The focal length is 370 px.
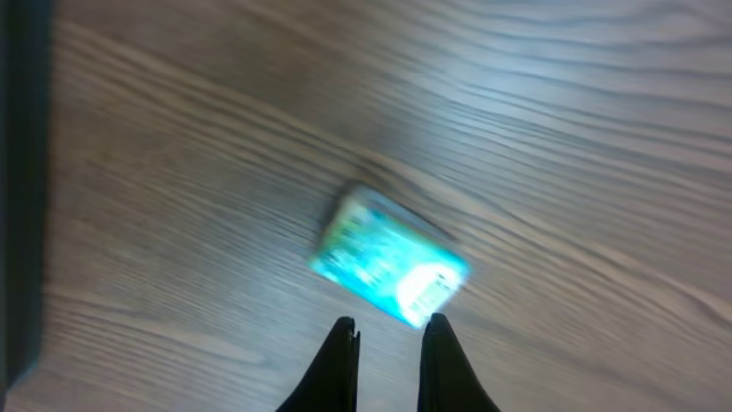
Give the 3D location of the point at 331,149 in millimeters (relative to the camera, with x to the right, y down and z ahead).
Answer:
(-20, -32, 204)

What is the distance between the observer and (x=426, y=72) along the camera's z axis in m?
0.189

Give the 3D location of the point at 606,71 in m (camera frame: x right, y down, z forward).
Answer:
(0.120, -0.068, 0.185)

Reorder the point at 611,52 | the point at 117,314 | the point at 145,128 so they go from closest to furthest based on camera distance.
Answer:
the point at 611,52
the point at 145,128
the point at 117,314

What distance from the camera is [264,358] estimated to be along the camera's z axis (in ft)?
0.841

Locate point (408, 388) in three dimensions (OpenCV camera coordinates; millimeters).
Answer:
(29, 127, 260)

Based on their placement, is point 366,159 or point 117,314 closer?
point 366,159

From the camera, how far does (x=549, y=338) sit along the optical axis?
241mm

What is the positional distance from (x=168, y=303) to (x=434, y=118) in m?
0.206

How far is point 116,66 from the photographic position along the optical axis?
194 mm

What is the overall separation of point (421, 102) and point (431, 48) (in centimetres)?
2.6

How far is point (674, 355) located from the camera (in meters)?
0.241

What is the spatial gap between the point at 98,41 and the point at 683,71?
297mm

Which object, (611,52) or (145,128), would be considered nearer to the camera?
(611,52)

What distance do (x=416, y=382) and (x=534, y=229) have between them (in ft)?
0.435

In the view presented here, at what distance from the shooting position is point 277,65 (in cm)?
19.0

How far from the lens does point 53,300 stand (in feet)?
0.811

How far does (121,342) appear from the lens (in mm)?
257

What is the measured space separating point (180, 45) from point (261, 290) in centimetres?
14.7

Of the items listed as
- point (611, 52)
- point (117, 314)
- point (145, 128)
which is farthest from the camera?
point (117, 314)

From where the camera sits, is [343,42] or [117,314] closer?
[343,42]

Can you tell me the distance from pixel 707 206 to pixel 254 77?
0.850 ft

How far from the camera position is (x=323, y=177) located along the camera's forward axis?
21.0 cm
